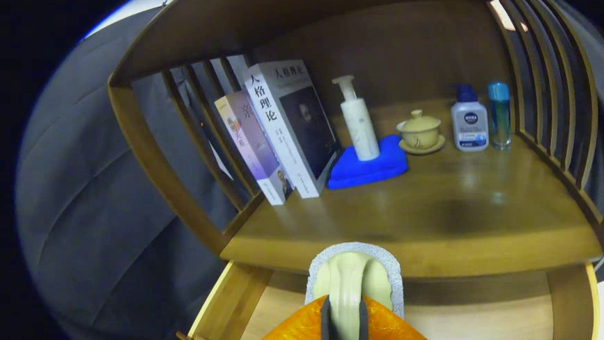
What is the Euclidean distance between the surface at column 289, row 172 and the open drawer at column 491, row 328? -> 39.7cm
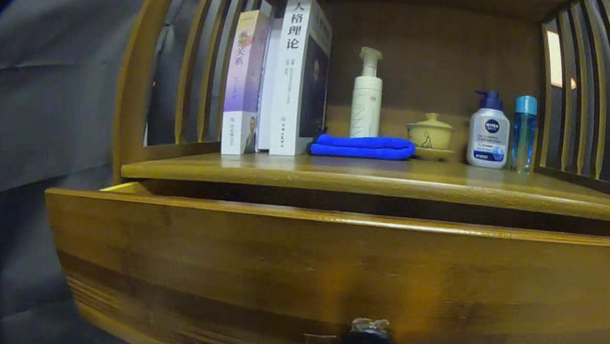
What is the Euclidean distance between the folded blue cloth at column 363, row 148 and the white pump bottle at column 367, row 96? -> 10.7cm
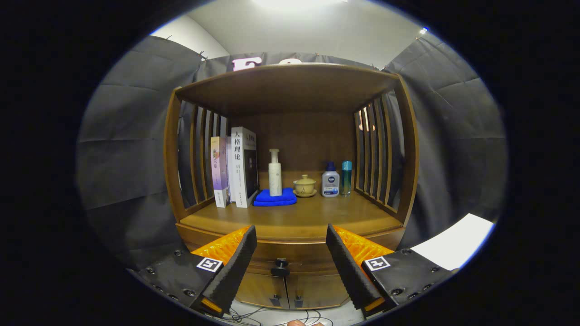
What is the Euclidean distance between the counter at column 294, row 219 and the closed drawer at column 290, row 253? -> 10.7cm
